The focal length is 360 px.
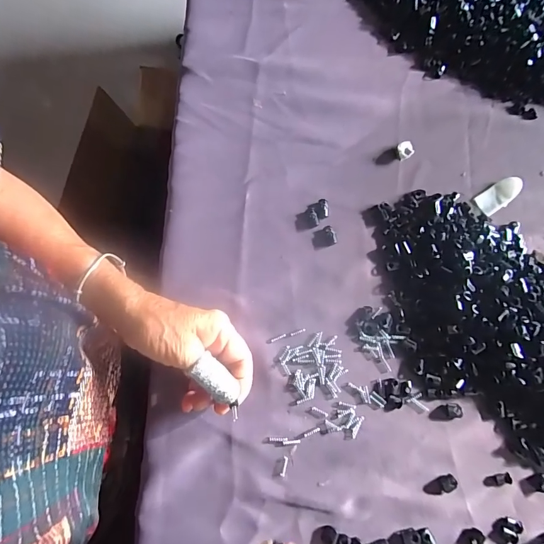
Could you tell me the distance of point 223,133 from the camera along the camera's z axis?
421mm

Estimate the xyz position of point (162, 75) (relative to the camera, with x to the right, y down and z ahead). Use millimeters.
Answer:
(-229, -409, 758)

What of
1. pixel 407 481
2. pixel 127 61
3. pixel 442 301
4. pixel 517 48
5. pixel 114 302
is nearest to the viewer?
pixel 114 302

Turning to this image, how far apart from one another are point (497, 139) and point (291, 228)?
278 millimetres

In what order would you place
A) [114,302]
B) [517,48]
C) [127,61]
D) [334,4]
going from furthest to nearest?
[127,61]
[334,4]
[517,48]
[114,302]

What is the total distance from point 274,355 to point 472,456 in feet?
0.67

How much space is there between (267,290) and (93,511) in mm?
239

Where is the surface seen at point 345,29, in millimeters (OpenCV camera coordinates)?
(97, -317, 477)

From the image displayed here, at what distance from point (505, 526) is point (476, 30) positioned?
0.53 m

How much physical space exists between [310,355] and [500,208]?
0.893 ft

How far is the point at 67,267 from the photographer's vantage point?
0.965 ft

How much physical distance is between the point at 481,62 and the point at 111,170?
681mm

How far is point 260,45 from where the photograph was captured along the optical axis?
1.487 feet

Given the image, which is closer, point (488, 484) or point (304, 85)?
point (488, 484)

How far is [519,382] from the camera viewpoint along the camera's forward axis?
33.8cm

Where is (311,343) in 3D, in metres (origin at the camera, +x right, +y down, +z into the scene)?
(0.038, 0.070, 0.356)

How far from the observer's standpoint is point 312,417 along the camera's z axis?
33.8 cm

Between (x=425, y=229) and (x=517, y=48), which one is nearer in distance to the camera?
(x=425, y=229)

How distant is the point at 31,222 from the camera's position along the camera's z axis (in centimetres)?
29.8

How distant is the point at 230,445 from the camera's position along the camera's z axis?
1.072ft

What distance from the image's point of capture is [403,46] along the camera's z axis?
1.529ft

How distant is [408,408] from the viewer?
34.4 cm

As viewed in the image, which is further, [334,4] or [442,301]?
[334,4]
